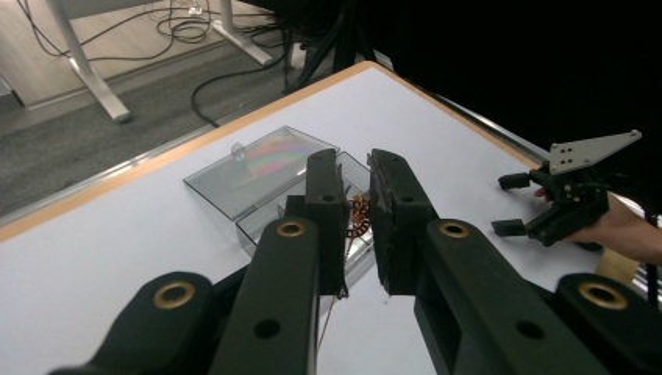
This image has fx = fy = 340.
Prompt: is the spot at pixel (103, 133) nearer to camera compared to the spot at pixel (153, 225)
Reply YES or NO.
Response: NO

Prompt: Estimate how far from the lens the spot at pixel (153, 146) is. Report lengths in centimeters. Roughly is fine. Reply in plain English.
Response: Estimated at 134 centimetres.

Prompt: Along the camera's depth axis, how much farther is the spot at pixel (49, 61) than the spot at pixel (363, 291)? Report lengths in centimeters. Roughly is fine. Reply in plain English.
Response: Roughly 119 centimetres.

Prompt: What is the distance between the camera and the spot at pixel (116, 141)? Report lengths in centimeters. Roughly is fine. Reply in plain English.
Response: I'd say 133 centimetres.

Prompt: So how far away from us is the spot at pixel (19, 338) in this picture? Report lengths in centimeters. Roughly is fine. Reply in plain English.
Response: Roughly 32 centimetres.

